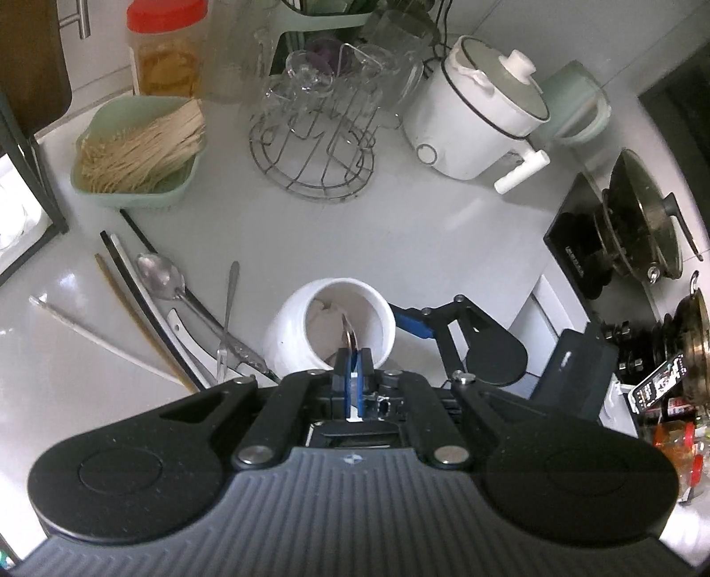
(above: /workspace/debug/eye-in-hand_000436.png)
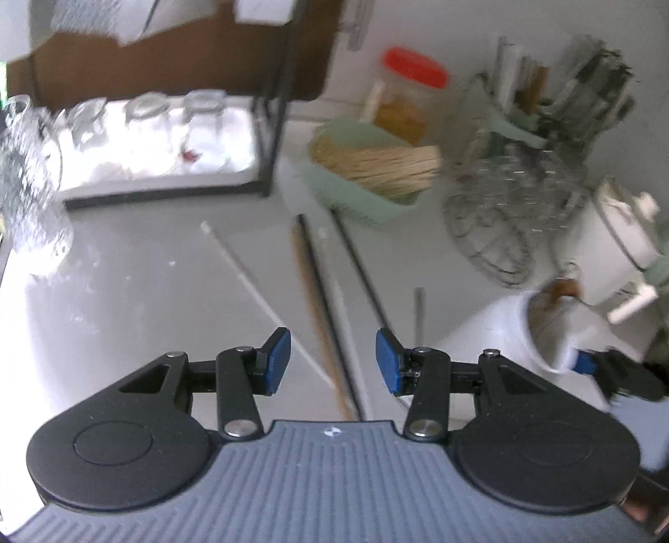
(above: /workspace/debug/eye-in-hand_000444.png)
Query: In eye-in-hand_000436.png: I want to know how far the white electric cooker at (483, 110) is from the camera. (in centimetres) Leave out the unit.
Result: 36.0
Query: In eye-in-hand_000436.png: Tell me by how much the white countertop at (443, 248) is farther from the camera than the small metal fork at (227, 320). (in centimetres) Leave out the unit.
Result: 13.8
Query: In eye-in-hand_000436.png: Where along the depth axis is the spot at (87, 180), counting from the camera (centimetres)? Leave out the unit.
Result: 22.9
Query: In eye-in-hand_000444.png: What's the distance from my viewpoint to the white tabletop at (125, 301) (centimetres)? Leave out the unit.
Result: 22.8
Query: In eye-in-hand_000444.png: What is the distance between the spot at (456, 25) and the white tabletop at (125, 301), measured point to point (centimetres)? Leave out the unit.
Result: 52.7
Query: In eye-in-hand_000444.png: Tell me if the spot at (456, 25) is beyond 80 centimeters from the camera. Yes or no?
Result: no
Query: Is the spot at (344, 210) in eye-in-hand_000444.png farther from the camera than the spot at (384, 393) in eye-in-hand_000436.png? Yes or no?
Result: yes
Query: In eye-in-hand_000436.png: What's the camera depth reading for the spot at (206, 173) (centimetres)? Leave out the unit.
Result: 33.7
